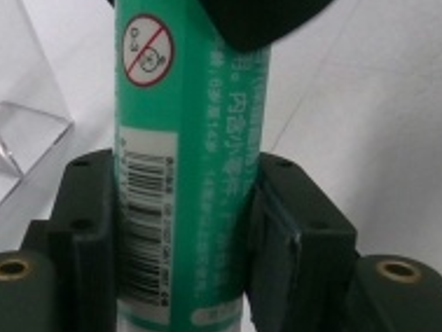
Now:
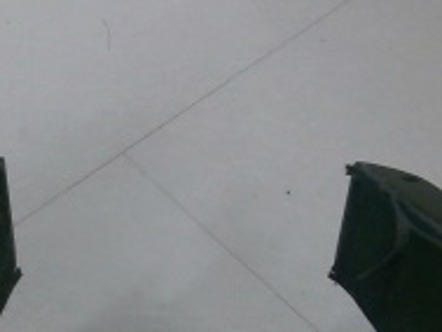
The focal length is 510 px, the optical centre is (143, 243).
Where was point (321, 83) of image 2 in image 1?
out of view
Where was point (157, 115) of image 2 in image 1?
out of view
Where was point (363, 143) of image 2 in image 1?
out of view
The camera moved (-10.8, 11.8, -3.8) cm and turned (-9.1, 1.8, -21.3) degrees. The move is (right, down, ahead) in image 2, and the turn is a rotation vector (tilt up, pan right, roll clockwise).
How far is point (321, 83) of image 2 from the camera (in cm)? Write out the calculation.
Same point in image 1: out of view, so can't triangulate
Depth by eye ≈ 18.3 cm
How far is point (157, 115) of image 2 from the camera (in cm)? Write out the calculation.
Same point in image 1: out of view, so can't triangulate
Depth by eye ≈ 17.5 cm
